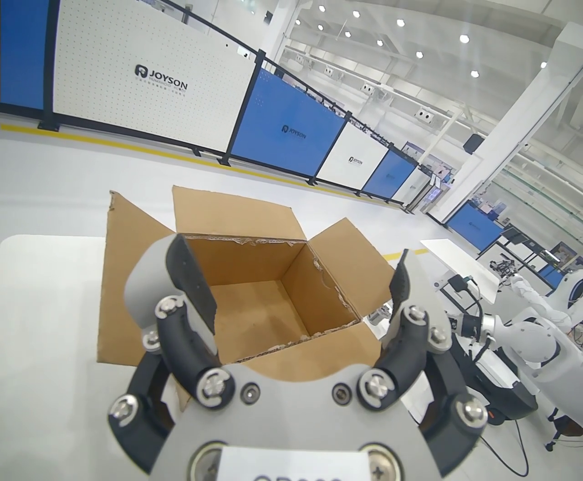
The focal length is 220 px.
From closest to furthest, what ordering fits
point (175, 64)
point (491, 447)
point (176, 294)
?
point (176, 294)
point (491, 447)
point (175, 64)

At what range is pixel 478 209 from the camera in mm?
5432

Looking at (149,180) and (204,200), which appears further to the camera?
(149,180)

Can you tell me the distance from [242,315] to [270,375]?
0.238 metres

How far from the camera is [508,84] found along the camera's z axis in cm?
456.1

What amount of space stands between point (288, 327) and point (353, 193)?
419.5 cm

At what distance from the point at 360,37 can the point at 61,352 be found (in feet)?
25.159

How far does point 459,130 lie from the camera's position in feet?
18.128

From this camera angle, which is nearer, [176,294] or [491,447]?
[176,294]

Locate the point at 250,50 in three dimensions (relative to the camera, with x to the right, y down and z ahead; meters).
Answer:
(-0.423, -1.735, 1.897)

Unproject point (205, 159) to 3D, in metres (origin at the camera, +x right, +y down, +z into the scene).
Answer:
(-0.993, -0.892, 2.349)

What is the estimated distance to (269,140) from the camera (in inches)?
103.68

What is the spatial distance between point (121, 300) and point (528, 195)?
25.199ft

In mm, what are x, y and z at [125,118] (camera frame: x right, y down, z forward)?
(-1449, -1042, 1754)

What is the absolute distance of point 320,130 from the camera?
291.6 centimetres

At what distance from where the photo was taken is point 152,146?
200.2cm

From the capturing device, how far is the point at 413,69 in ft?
17.735

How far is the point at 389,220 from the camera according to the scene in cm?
427.2

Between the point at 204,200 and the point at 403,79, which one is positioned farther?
the point at 403,79

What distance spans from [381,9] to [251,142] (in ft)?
16.651

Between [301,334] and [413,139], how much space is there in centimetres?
669.1

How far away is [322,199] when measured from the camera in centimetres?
324.7

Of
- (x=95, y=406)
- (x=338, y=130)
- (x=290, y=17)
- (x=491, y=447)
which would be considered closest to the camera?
(x=95, y=406)
